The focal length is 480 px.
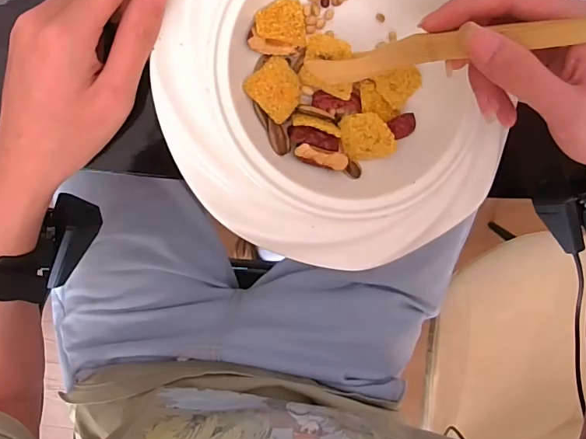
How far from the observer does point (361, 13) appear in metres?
0.27

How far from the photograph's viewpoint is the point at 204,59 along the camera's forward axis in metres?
0.23

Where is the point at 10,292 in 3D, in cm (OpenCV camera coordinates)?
(-16.8, 5.2, 25.4)

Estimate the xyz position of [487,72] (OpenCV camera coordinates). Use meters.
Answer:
(0.093, -0.065, 0.205)

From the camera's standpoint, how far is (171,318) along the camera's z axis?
46.9 cm

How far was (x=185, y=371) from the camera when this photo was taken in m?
0.43

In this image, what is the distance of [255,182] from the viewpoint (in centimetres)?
24.9

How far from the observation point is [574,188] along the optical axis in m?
0.28

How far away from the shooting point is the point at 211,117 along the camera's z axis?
23.5 centimetres

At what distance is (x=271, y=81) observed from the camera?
0.26m

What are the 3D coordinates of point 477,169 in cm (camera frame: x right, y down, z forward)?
(11.3, -2.7, 27.7)

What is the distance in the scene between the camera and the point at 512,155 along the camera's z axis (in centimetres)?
29.9

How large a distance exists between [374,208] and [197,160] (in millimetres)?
102
